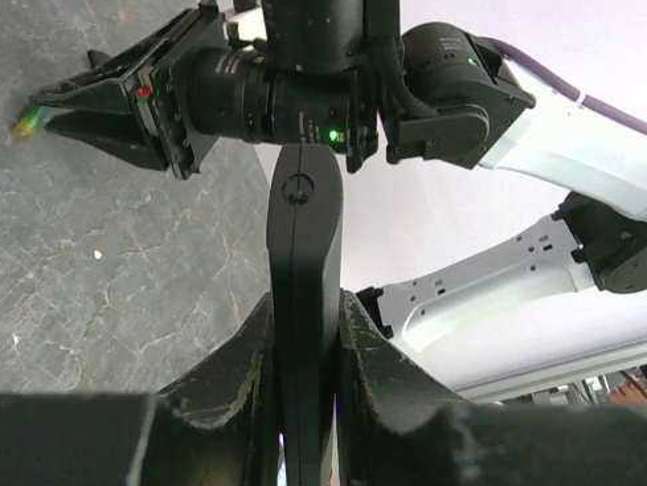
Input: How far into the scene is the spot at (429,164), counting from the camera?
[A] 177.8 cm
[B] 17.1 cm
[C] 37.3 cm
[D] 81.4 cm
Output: D
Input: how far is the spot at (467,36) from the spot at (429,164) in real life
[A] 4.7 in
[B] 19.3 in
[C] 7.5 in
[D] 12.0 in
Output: B
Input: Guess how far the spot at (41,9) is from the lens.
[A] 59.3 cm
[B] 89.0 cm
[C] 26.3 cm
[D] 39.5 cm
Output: D
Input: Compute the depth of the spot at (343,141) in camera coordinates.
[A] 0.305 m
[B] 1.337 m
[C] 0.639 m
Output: A
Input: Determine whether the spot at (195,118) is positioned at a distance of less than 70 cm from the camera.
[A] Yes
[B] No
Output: A
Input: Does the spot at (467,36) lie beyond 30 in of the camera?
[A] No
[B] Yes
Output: A
